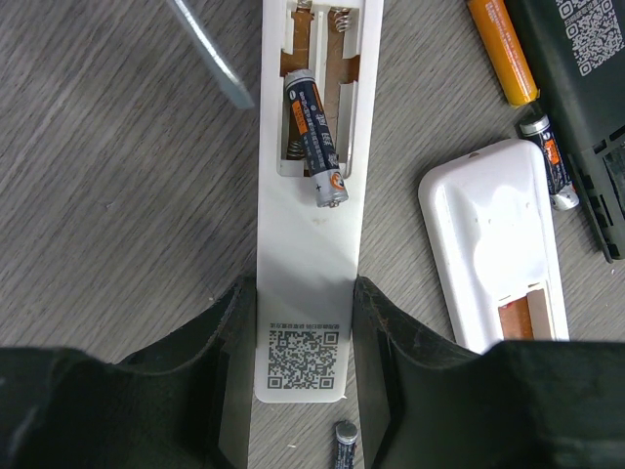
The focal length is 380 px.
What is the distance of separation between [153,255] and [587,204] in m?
0.179

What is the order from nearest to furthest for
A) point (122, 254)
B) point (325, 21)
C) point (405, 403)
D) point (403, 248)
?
point (405, 403)
point (325, 21)
point (122, 254)
point (403, 248)

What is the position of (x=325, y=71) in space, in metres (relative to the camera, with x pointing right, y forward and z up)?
(0.004, 0.118, 0.051)

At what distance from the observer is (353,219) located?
126 mm

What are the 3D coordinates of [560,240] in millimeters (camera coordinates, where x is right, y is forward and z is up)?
(113, 174, -2)

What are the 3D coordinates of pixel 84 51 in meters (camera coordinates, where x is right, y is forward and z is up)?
(-0.072, 0.120, 0.058)

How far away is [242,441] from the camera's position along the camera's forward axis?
0.337 feet

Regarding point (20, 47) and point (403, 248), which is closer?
point (20, 47)

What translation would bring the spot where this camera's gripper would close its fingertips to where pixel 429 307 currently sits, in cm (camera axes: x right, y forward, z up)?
(5.5, 2.2, -1.3)

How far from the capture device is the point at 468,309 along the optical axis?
0.156 m

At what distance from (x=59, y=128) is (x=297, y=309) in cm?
9.9

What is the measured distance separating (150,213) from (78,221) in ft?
0.081

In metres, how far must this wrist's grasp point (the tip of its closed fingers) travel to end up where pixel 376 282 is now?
0.033

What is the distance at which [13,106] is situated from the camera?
0.395ft

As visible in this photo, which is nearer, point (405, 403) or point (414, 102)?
point (405, 403)

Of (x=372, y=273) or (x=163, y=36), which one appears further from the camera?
(x=372, y=273)

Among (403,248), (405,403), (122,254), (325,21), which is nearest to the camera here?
(405,403)

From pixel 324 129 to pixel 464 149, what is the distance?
2.73 inches

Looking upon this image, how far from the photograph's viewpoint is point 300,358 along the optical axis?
138 mm

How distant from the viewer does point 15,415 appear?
0.098 feet

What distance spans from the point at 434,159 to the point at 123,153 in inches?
4.52

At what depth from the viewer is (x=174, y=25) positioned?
0.401ft

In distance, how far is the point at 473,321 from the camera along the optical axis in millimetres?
158

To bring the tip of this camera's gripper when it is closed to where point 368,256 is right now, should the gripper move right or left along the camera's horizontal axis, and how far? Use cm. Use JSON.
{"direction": "right", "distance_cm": 2.6}

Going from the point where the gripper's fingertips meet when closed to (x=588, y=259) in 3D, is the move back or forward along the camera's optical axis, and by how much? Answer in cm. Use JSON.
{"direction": "forward", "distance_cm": 3.1}

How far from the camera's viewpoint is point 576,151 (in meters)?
0.149

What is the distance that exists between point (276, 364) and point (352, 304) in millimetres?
36
